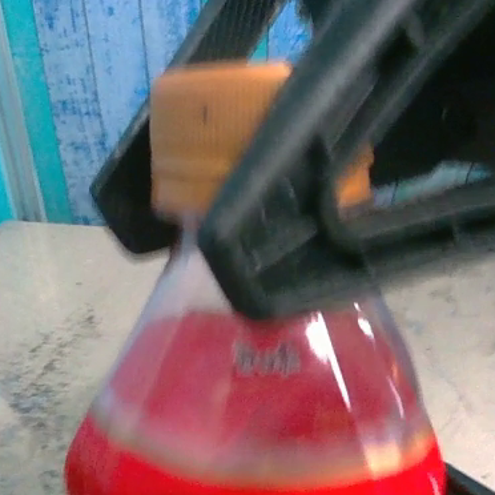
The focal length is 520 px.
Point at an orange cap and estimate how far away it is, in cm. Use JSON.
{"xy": [206, 105], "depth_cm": 6.1}
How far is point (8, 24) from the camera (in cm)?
72.4
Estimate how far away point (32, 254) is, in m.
0.686
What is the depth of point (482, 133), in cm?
10.5
